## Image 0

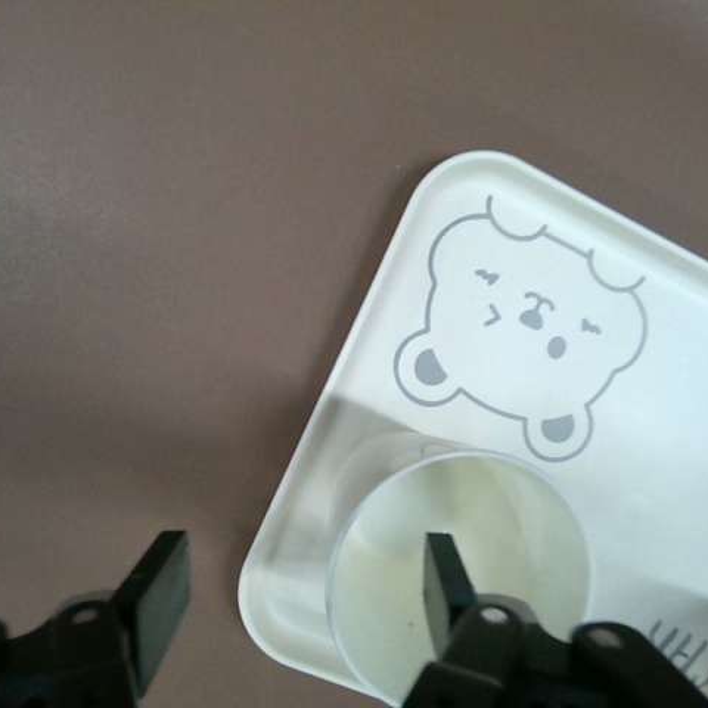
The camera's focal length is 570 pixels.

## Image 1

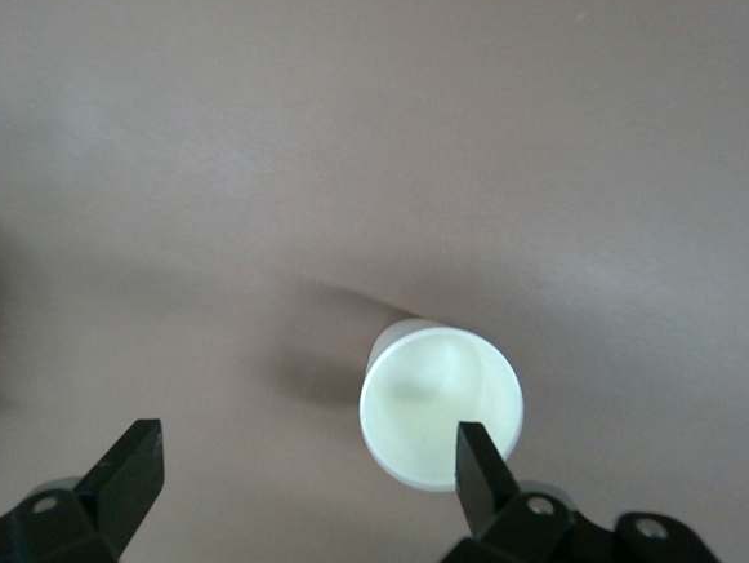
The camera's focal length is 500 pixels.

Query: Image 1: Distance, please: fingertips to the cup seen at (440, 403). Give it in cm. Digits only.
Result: 13.2
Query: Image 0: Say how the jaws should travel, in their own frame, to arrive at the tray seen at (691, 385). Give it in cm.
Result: right by 16.5, up by 4.3, forward by 9.1
